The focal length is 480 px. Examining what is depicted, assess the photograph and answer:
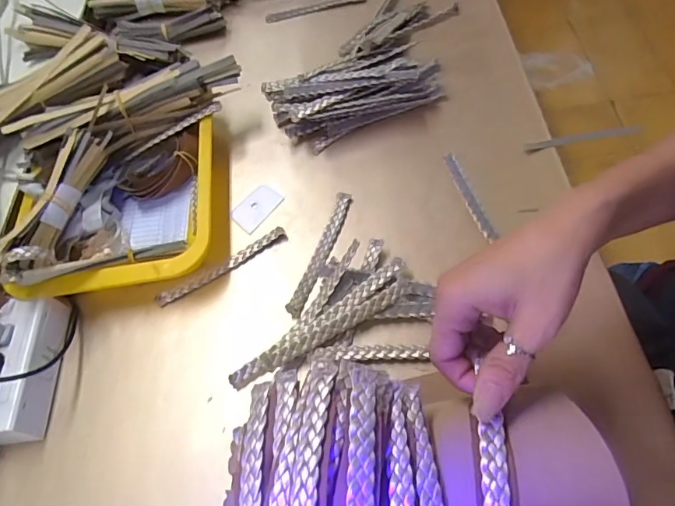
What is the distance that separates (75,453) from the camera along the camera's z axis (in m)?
0.386

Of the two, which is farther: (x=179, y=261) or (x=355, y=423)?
(x=179, y=261)

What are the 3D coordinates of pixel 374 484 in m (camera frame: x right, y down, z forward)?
(0.017, 0.106, 0.220)

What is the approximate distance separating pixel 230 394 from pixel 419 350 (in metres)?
0.158

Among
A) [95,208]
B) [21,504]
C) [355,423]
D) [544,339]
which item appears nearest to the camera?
[355,423]

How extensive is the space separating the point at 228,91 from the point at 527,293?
15.04 inches

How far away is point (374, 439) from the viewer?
0.231 metres

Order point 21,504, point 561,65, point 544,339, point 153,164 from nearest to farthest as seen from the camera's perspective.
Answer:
1. point 544,339
2. point 21,504
3. point 153,164
4. point 561,65

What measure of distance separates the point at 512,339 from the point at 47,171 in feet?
1.507

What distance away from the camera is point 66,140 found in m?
0.469

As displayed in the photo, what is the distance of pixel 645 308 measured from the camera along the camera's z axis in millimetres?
412

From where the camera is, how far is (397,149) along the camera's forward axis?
1.650ft

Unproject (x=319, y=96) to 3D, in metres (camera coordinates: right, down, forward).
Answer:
(-0.019, -0.165, 0.502)

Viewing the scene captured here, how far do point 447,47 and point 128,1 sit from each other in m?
0.437

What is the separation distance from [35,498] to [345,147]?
1.378 feet

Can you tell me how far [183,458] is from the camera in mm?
379

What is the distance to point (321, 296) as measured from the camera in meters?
0.413

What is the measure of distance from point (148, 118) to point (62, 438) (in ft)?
1.039

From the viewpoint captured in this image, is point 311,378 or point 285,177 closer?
point 311,378

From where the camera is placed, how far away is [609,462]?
251 mm

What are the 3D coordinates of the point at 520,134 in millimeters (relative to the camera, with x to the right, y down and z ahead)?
(184, -120, 488)

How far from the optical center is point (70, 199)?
0.446 metres
